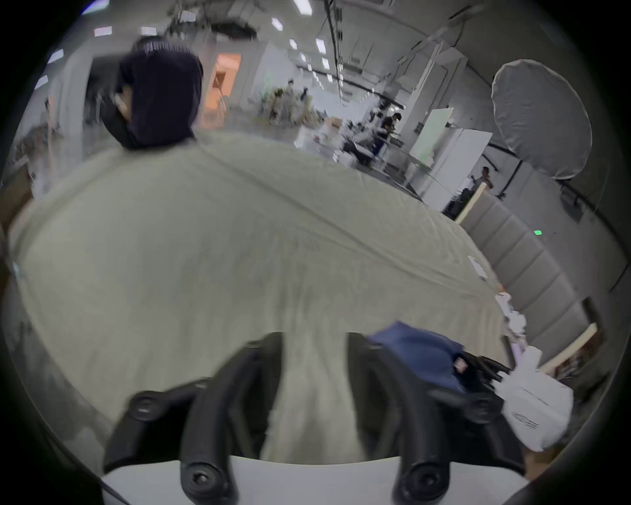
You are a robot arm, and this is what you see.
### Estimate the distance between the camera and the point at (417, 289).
Approx. 36.5 centimeters.

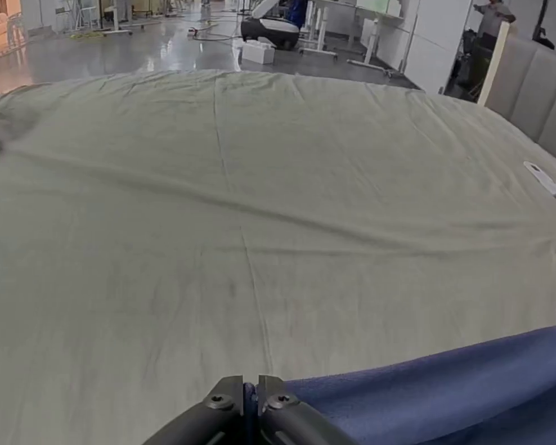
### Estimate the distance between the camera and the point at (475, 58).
Approx. 361.0 centimeters.

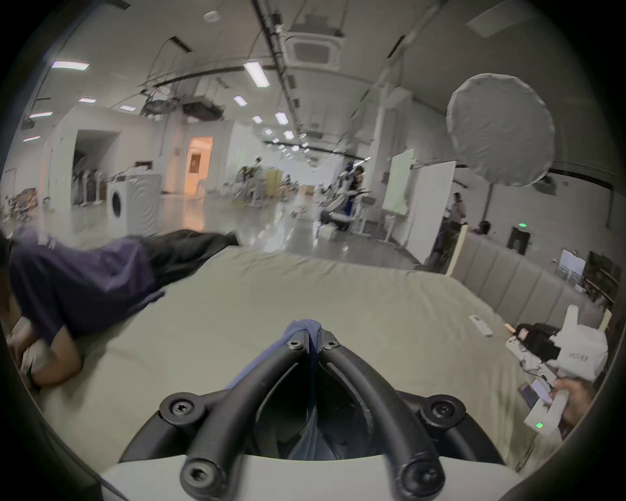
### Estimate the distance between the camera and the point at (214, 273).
Approx. 66.9 centimeters.

